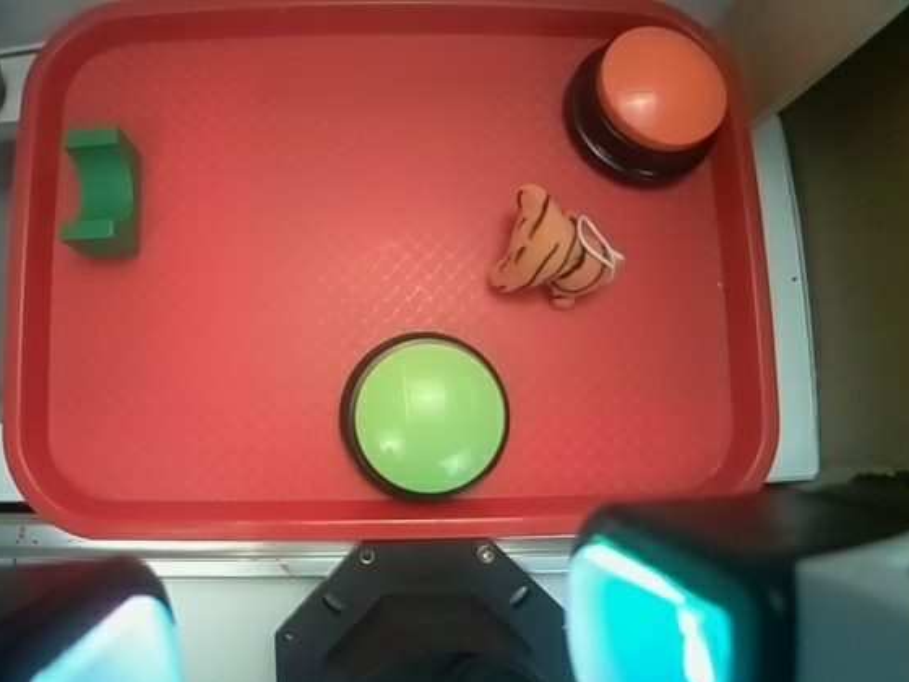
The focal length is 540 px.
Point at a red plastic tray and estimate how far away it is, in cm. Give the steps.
Pixel: (49, 471)
Edge pixels: (10, 270), (765, 270)
Apparent span = 765 − 10 = 755 px
Physical span ≈ 41.0 cm
Depth = focal length × physical span ÷ apparent span = 540 × 41.0 ÷ 755 = 29.3 cm
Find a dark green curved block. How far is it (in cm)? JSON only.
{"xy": [104, 192], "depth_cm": 28.2}
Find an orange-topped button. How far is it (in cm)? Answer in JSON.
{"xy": [664, 90], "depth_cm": 26.9}
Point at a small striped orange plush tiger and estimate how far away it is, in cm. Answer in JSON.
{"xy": [552, 249], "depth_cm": 25.2}
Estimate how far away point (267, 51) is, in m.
0.30
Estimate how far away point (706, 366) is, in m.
0.29
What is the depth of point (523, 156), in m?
0.29
